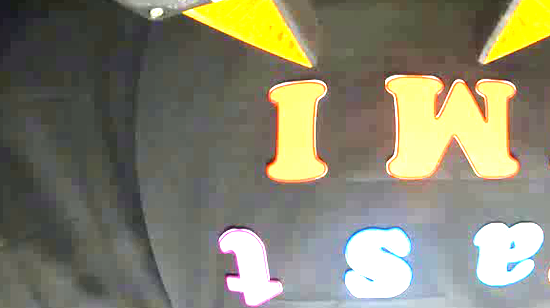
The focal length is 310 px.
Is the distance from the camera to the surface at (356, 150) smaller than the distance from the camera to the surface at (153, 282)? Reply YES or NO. YES
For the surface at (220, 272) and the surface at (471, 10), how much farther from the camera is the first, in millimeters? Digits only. 301
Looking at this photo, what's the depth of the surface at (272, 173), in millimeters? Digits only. 850
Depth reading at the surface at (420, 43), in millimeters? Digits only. 709
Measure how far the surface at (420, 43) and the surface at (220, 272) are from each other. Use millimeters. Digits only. 979
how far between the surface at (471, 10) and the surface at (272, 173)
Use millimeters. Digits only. 754
